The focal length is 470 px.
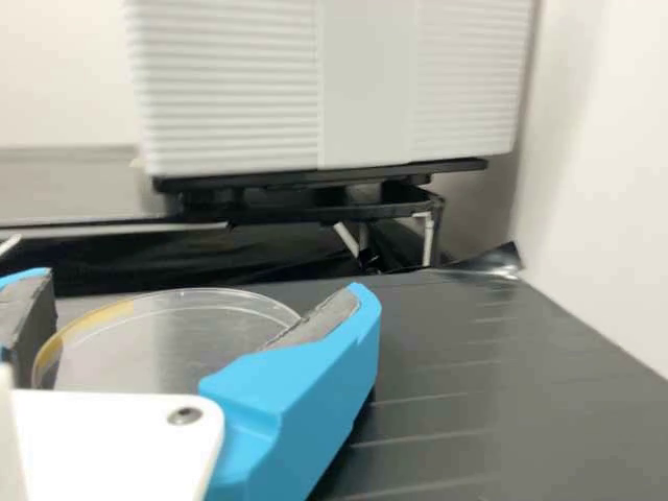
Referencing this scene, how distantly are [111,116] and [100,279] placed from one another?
0.42 meters

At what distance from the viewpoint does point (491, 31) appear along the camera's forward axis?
382mm

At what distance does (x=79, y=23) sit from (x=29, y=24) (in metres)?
0.09

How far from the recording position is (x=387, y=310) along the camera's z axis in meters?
0.21

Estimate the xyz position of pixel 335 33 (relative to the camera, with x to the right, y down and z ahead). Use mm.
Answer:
(1, -153, 335)

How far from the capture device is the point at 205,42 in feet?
1.01

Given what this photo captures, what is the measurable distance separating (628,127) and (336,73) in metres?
0.21

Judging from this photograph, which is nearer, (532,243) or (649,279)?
(649,279)

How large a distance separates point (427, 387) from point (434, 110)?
0.28m

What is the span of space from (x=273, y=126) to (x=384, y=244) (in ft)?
1.00

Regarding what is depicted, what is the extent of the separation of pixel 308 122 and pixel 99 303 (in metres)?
0.20

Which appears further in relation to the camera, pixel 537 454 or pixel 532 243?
pixel 532 243

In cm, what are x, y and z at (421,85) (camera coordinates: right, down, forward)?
(6.9, -13.0, 37.4)

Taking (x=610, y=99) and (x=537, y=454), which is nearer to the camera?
(x=537, y=454)

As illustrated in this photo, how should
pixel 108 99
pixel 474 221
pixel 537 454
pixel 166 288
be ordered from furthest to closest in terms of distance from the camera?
pixel 108 99
pixel 166 288
pixel 474 221
pixel 537 454

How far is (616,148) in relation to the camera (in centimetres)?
34.1

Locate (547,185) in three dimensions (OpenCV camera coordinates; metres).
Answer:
(0.188, -0.056, 0.415)

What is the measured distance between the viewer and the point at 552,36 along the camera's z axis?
38.7 cm

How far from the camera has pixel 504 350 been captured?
181mm

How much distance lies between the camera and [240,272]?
0.71 m

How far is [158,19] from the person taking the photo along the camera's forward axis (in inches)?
11.64

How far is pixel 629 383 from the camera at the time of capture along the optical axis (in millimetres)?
160

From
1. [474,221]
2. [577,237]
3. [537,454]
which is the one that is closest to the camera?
[537,454]
